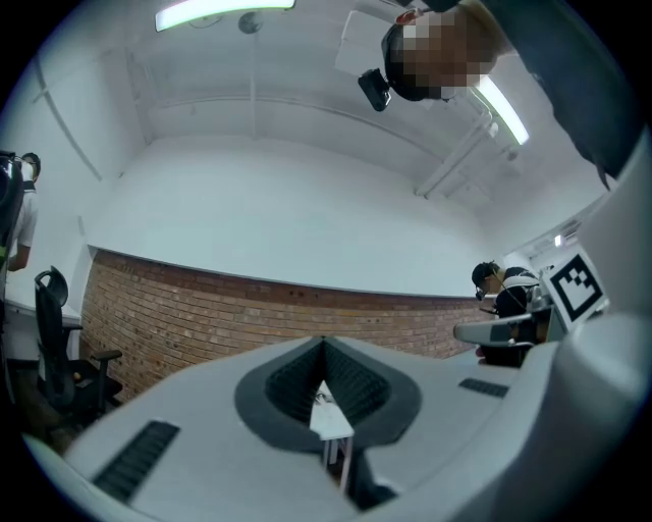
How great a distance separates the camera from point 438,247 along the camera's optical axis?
58.71 inches

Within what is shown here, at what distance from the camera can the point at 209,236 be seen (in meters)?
0.950

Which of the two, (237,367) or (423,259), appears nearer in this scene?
(237,367)

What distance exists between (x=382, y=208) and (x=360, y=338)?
1.237m

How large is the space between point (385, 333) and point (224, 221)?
1.551 meters

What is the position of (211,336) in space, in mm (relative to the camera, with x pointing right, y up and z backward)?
(-779, -512, -846)

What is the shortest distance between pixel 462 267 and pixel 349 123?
2141mm

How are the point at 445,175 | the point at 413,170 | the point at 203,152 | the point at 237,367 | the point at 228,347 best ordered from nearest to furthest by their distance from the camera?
the point at 237,367
the point at 228,347
the point at 203,152
the point at 445,175
the point at 413,170

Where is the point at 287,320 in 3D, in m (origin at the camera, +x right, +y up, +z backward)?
(-0.265, -0.412, -1.024)

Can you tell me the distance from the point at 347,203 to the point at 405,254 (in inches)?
28.18

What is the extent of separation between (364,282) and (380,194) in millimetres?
1039

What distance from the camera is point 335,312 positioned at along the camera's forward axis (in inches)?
44.37

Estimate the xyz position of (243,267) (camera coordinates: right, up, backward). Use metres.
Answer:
(-0.538, -0.035, -0.944)

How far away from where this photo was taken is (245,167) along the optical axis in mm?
1238

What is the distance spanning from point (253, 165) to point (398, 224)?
1.556 metres

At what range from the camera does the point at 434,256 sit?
1420 mm

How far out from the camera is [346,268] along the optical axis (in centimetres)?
112.2

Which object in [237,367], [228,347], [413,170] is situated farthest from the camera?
[413,170]

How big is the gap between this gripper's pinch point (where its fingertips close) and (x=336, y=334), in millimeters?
1074

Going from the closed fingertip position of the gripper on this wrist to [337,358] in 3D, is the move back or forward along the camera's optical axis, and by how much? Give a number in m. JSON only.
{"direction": "back", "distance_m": 0.022}

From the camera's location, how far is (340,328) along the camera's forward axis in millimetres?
1090

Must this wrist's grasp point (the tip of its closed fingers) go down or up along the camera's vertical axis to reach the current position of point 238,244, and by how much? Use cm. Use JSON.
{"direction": "up", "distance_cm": 18.0}

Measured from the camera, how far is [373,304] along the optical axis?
48.10 inches

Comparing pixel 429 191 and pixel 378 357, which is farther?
pixel 429 191

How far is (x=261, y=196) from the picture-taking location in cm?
116.7

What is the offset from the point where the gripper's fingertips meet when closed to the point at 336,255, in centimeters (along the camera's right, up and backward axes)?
(7.6, 10.5, -102.9)

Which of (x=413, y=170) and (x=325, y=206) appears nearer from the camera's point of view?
(x=325, y=206)
